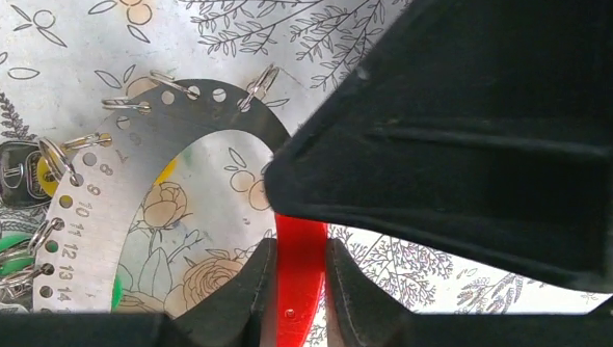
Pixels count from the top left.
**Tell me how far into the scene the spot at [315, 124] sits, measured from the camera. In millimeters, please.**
Approximately 102 millimeters.

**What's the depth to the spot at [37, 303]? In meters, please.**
I'd say 0.146 meters.

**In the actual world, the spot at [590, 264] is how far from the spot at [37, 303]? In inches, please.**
My estimate is 6.2 inches.

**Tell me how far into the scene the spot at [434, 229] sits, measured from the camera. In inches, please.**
3.7 inches from the camera.

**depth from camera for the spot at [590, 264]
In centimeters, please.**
Around 7.6 centimeters.

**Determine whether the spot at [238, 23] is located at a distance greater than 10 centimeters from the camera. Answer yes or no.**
Yes.

